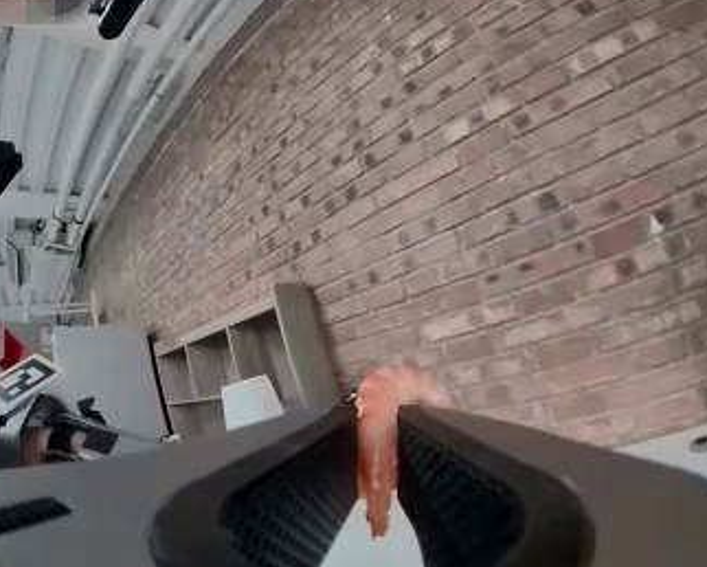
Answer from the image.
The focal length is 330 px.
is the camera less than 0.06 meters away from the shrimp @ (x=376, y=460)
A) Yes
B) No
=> B
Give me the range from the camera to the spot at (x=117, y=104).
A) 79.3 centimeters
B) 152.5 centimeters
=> B
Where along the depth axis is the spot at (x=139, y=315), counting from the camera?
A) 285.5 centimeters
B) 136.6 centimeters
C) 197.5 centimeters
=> C
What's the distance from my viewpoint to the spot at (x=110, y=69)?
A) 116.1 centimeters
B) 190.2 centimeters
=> A
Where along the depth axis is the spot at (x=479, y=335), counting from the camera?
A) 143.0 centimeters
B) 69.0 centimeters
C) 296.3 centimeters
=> B
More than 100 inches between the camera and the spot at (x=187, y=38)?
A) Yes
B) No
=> B
